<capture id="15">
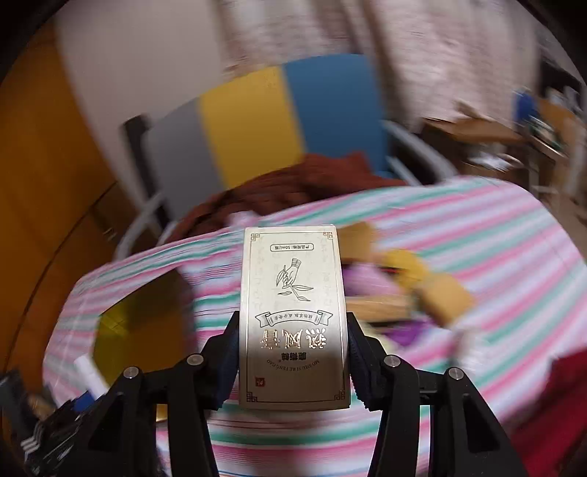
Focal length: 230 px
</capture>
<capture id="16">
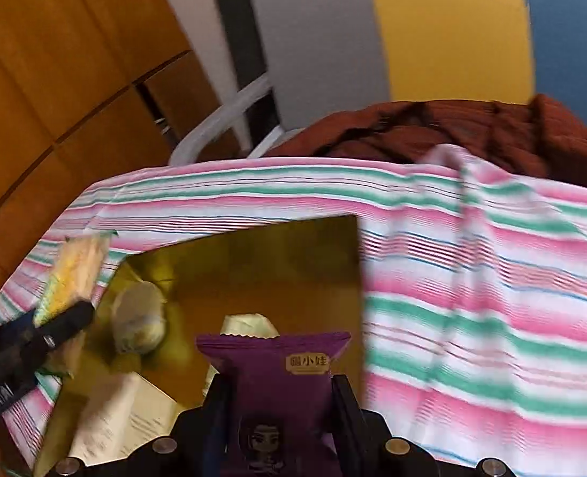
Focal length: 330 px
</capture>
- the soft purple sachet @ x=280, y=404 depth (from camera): 93 millimeters
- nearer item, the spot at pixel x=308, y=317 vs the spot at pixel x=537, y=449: the spot at pixel x=537, y=449
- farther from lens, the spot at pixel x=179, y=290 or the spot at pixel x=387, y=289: the spot at pixel x=179, y=290
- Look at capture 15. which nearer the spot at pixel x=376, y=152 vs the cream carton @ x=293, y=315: the cream carton @ x=293, y=315
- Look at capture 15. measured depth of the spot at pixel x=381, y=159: 887 millimeters
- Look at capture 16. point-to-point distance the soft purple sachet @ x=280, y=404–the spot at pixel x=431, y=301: 188 millimeters
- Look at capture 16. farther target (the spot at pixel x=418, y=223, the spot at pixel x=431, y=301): the spot at pixel x=418, y=223
